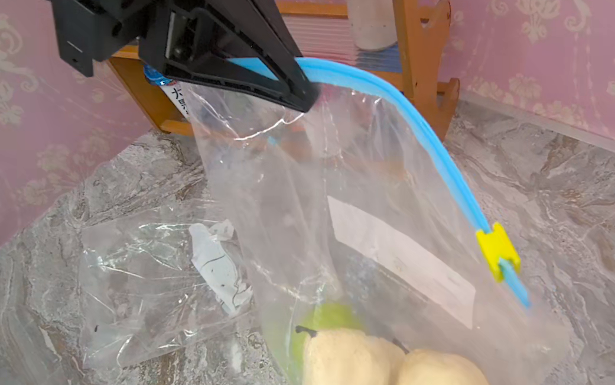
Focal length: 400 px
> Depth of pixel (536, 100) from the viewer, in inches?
approximately 21.7 in
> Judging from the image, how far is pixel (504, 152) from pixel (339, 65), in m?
approximately 0.411 m
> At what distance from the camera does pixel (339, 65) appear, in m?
approximately 0.202 m
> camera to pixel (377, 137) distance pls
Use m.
approximately 0.207 m
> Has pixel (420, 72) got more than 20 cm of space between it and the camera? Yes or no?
yes
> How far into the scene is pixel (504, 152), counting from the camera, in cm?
approximately 52.1 cm
